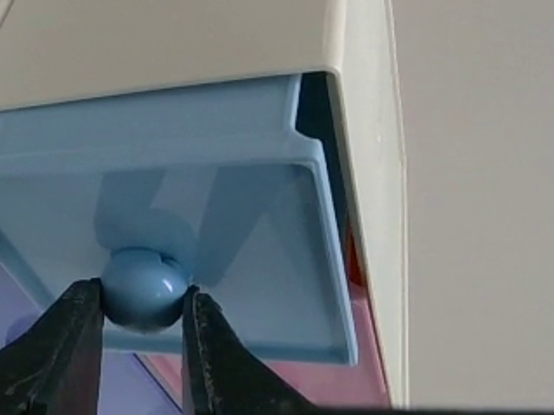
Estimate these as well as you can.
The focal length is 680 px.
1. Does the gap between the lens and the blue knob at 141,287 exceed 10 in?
No.
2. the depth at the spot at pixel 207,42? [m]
Maybe 0.137 m.
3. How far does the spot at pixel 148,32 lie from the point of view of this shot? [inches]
I'd say 5.7 in.
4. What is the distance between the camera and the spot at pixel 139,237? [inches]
Estimated at 5.4 in.
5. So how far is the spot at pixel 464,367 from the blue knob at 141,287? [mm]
Approximately 788 mm.
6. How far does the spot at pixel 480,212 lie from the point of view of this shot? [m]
Approximately 0.709 m.
